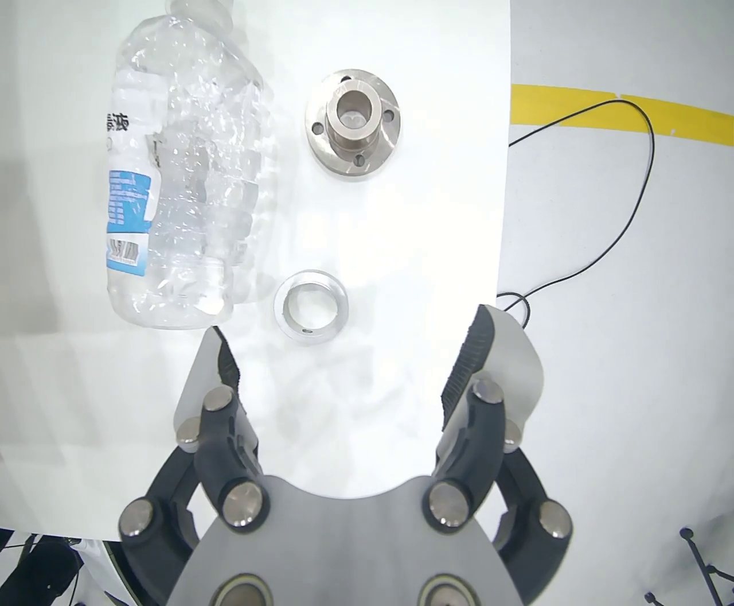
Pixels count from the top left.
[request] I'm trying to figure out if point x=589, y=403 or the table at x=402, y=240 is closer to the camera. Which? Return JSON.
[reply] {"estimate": "table at x=402, y=240"}
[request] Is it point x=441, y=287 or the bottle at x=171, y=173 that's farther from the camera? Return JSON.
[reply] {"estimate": "point x=441, y=287"}
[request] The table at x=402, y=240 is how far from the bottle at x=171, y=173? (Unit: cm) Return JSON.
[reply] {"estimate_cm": 13}
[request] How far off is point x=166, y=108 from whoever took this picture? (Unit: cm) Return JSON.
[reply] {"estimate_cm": 12}
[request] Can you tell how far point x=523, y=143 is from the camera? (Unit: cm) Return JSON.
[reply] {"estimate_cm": 74}
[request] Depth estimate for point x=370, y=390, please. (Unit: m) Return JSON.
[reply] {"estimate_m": 0.22}
